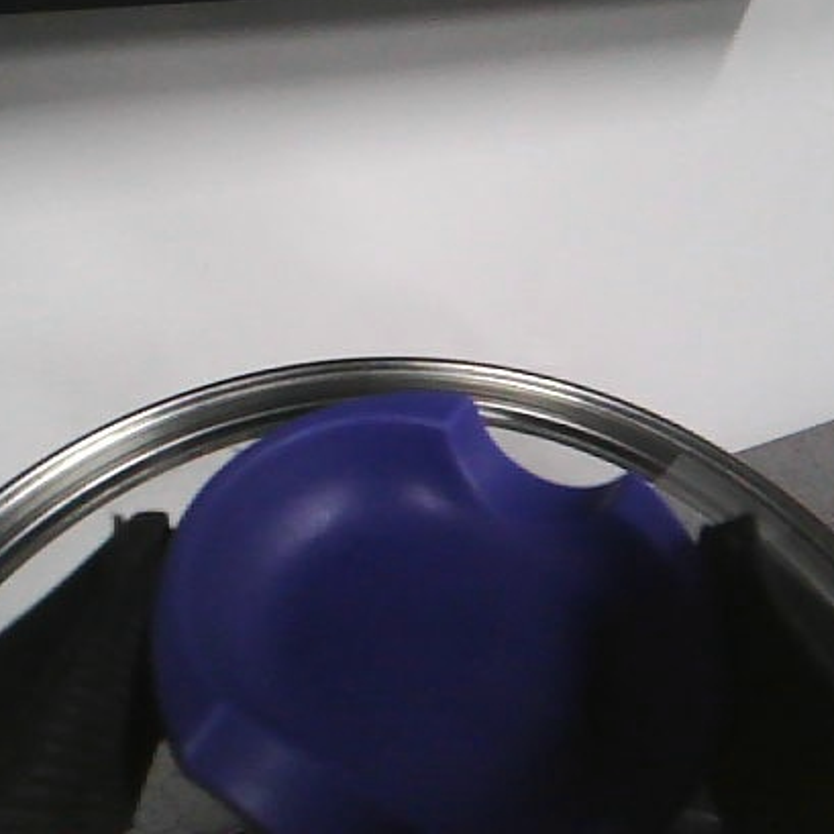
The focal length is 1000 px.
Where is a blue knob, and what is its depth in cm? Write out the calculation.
Location: (414, 635)
Edge pixels: (158, 613), (712, 613)
Apparent size = 712 - 158 = 554 px
Real size ~ 5.8 cm
Distance = focal length * real size / apparent size = 1000 * 5.8 / 554 = 10.5 cm
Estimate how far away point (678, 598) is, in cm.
10.8
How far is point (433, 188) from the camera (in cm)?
42.5
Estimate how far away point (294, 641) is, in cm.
11.0
